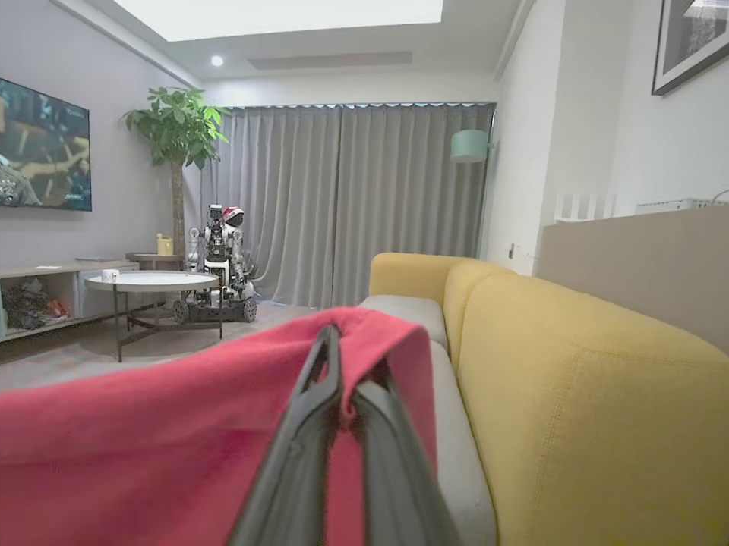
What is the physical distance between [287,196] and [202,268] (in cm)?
115.8

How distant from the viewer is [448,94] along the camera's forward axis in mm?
3238

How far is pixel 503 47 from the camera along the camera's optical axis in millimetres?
2801

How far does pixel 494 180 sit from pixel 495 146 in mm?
310

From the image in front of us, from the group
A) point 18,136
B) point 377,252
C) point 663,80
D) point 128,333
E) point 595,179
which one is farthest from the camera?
point 377,252

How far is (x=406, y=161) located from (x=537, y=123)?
159.6cm

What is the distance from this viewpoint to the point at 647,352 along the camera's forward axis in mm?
519

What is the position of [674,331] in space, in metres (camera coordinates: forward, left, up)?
(0.570, -0.454, -0.086)

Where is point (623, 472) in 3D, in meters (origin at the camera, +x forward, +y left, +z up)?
(0.502, -0.336, -0.260)

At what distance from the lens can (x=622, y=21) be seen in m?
1.492

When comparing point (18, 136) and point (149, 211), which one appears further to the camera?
point (149, 211)

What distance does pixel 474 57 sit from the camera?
9.897 feet

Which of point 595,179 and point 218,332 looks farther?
point 218,332

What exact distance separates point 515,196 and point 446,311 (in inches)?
29.24

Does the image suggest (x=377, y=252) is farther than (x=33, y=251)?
Yes

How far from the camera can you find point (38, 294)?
2.104m

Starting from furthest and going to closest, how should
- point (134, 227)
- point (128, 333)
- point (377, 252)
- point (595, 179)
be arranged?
1. point (377, 252)
2. point (134, 227)
3. point (128, 333)
4. point (595, 179)

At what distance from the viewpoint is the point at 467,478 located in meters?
0.709

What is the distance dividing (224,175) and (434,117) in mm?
2055

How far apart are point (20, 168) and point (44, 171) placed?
0.135 m

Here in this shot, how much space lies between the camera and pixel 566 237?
1.313 meters

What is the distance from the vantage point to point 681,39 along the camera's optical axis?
1.101m

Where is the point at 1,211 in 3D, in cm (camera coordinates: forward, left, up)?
(191.3, 200.0, 33.8)
